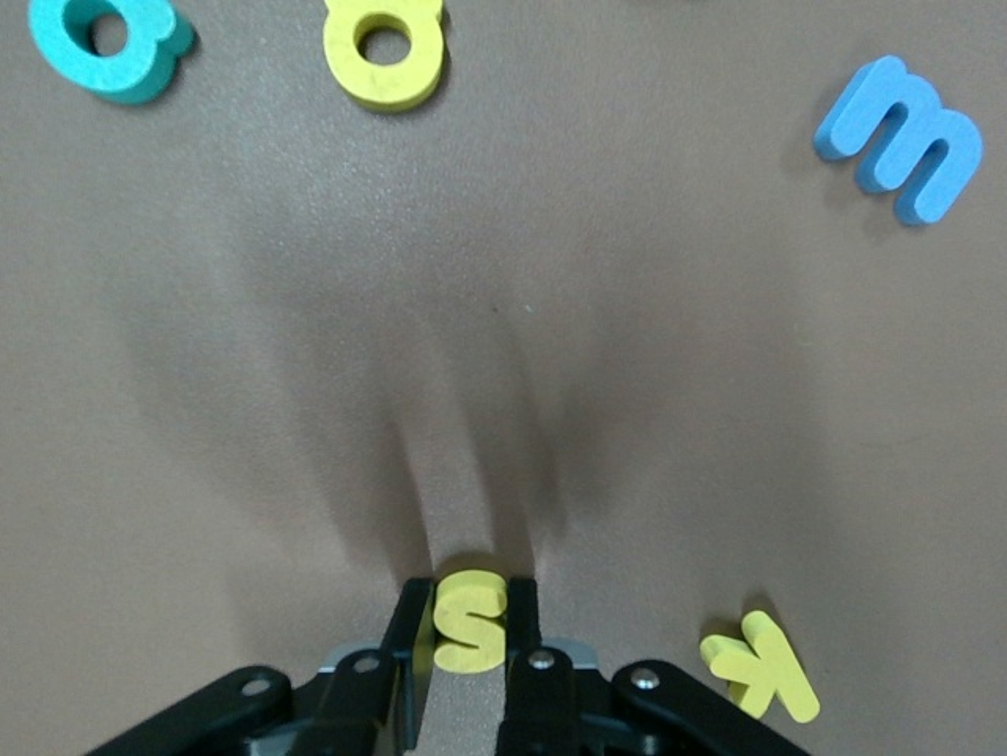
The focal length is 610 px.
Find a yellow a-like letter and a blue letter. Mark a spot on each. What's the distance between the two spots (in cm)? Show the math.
Yellow a-like letter: at (383, 51), depth ≈ 13.4 cm
Blue letter: at (899, 140), depth ≈ 14.2 cm
Difference in the image plane ≈ 12.1 cm
Depth difference = 14.2 − 13.4 = 0.8 cm
Straight-line distance = √(difference in the image plane² + depth difference²) = √(12.1² + 0.8²) = 12.1 cm
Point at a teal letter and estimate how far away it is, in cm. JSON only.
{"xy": [110, 40], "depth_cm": 12.8}
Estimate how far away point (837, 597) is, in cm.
17.0
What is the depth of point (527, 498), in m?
0.16
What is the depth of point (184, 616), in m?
0.15
